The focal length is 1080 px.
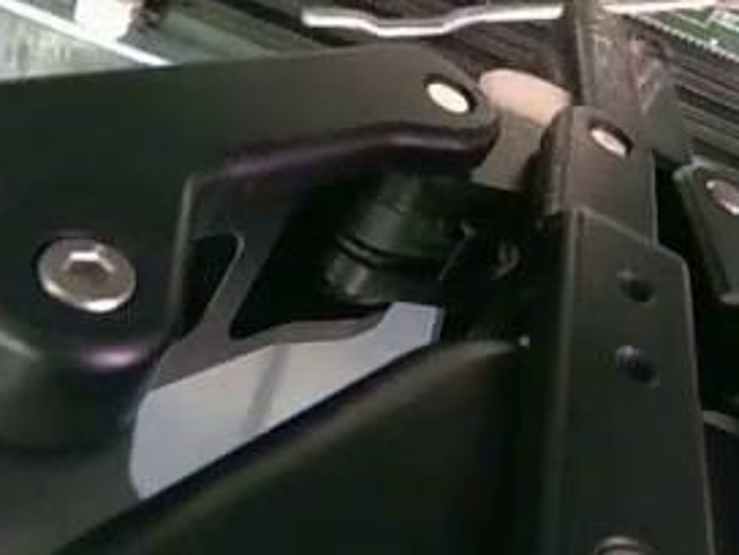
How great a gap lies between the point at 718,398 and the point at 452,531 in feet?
0.127

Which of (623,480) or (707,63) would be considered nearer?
(623,480)

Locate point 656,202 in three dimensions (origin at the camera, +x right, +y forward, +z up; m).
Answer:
(0.033, 0.120, 0.008)

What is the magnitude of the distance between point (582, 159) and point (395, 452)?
0.046m

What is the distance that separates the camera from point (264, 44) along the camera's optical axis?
0.216m

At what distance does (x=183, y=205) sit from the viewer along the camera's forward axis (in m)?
0.082

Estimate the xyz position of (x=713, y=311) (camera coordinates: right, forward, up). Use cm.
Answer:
(3.3, 10.2, -0.3)

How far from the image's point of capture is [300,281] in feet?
0.360

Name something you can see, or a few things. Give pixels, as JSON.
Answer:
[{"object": "thin metal socket lever", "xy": [414, 28]}]

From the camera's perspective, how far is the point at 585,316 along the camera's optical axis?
0.084 metres

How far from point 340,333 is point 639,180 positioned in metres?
0.035

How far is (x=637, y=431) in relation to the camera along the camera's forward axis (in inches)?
2.96

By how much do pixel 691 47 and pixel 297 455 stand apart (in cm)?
14.9

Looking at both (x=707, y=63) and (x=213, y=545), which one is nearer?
(x=213, y=545)

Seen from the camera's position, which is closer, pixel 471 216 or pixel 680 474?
pixel 680 474

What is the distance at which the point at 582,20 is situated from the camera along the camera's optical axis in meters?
0.140

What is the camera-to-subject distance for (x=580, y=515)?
0.220 ft

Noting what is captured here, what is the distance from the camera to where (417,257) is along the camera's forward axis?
110 mm
